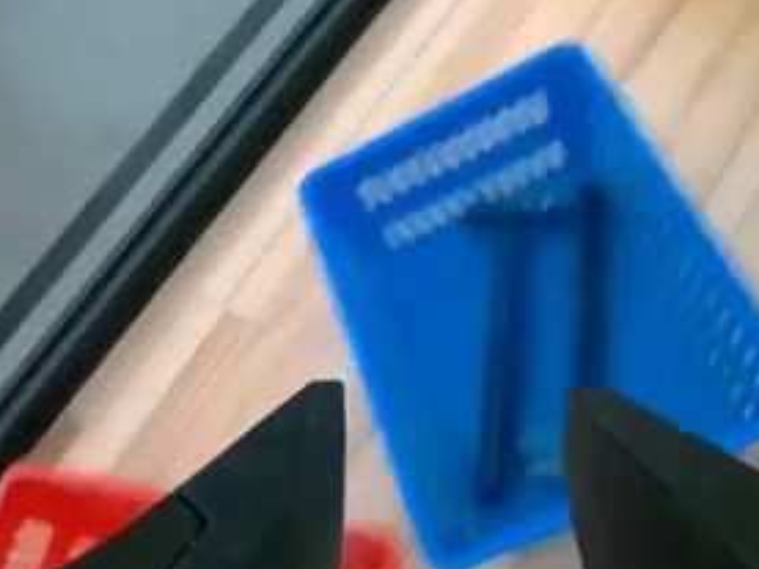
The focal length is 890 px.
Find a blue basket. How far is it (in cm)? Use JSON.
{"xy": [699, 309], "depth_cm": 28.1}
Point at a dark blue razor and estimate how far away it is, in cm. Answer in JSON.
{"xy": [501, 355], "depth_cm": 32.0}
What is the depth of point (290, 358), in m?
0.360
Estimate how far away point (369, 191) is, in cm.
33.2
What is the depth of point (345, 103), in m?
0.416
